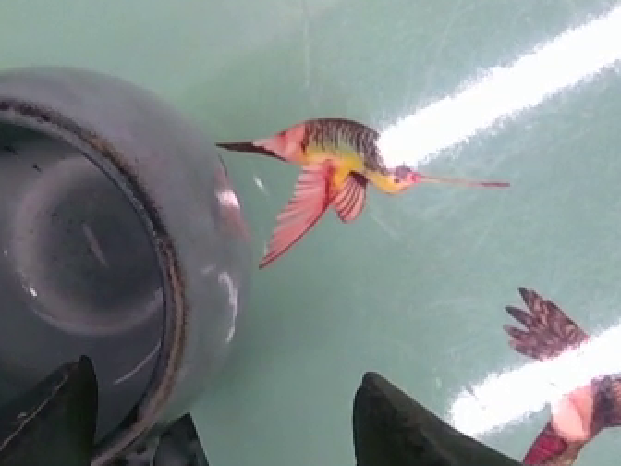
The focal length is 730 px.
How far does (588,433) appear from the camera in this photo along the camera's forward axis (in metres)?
0.226

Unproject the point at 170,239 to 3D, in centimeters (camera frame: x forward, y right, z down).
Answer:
(13.1, -2.6, 0.1)

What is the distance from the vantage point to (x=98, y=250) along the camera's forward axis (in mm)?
218

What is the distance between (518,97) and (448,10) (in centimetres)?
3.2

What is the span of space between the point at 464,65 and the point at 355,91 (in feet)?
0.103

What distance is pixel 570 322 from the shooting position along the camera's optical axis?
222 millimetres

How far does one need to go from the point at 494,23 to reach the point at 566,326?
0.090 metres

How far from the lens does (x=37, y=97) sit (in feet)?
0.434

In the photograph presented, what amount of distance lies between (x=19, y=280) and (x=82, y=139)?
0.343 feet

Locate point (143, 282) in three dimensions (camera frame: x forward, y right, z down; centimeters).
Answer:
(21.9, -5.1, 1.5)

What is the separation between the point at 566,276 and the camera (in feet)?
0.725

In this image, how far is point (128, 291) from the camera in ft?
0.719

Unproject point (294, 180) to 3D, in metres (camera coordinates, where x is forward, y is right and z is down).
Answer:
(0.220, -0.005, -0.015)

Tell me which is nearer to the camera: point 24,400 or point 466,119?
point 24,400

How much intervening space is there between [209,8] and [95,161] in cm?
10.1

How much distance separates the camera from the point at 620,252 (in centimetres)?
22.0

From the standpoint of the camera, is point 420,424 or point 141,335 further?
point 141,335

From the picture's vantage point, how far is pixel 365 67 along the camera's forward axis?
0.710 ft

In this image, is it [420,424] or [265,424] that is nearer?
[420,424]

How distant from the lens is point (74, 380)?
0.127m

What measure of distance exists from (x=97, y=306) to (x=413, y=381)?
10.0 cm
